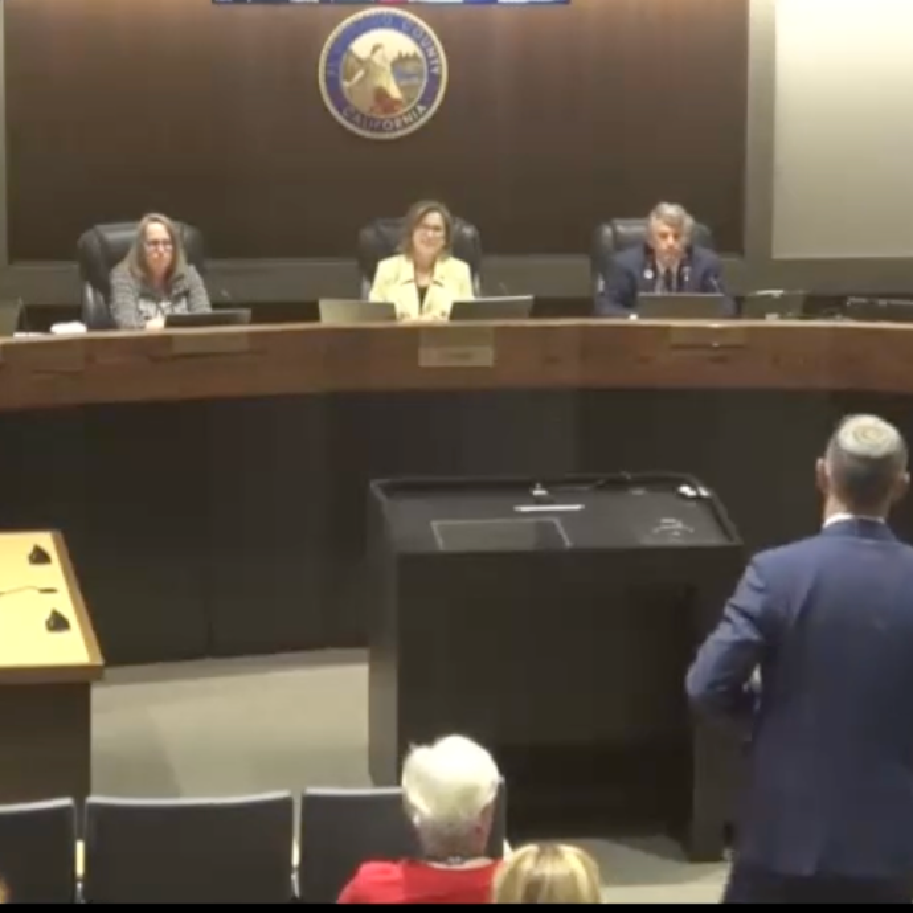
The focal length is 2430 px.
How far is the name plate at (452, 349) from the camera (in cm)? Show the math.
Edge pixels: (418, 347), (495, 347)
Physical size ≈ 25.4 cm
Size in pixels = 495 - 418 = 77 px
Depth = focal length * physical size / size in pixels = 2430 * 25.4 / 77 = 801.6 cm
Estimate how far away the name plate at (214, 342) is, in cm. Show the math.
Edge pixels: (170, 345), (250, 341)
Physical size ≈ 26.4 cm
Size in pixels = sqrt((250 - 170)^2 + (345 - 341)^2) = 80 px
Depth = focal length * physical size / size in pixels = 2430 * 26.4 / 80 = 801.9 cm
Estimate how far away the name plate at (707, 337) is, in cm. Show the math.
Edge pixels: (667, 337), (748, 337)
Physical size ≈ 27.1 cm
Size in pixels = 748 - 667 = 81 px
Depth = focal length * physical size / size in pixels = 2430 * 27.1 / 81 = 813.0 cm
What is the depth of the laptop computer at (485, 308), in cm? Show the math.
Edge pixels: (451, 309), (533, 307)
Physical size ≈ 27.8 cm
Size in pixels = sqrt((533 - 451)^2 + (309 - 307)^2) = 82 px
Depth = focal length * physical size / size in pixels = 2430 * 27.8 / 82 = 823.8 cm
